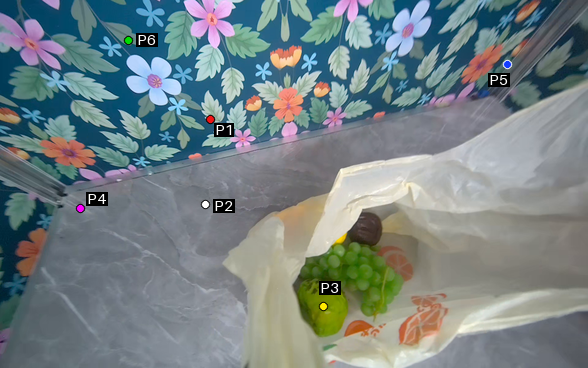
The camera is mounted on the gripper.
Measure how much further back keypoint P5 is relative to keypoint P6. Just about 20.5 cm.
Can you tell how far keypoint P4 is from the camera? The depth is 46.2 cm.
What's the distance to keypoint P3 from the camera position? Roughly 28.0 cm.
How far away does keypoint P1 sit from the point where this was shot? Its depth is about 46.1 cm.
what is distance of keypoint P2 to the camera About 44.7 cm from the camera.
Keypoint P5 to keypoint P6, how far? Estimated: 84.3 cm.
